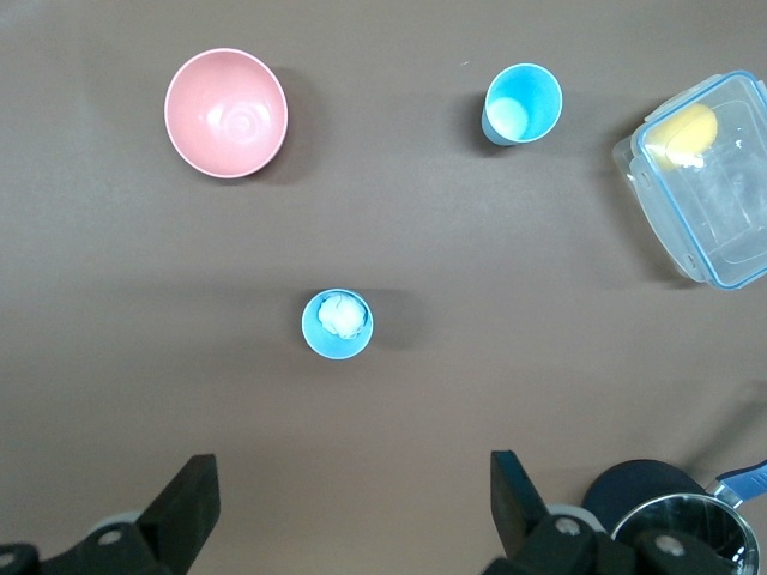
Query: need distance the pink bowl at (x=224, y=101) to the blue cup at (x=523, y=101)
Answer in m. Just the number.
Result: 0.341
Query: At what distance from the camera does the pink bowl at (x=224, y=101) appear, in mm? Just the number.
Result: 532
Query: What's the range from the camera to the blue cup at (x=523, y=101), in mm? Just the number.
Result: 521
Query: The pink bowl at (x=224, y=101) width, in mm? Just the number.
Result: 132
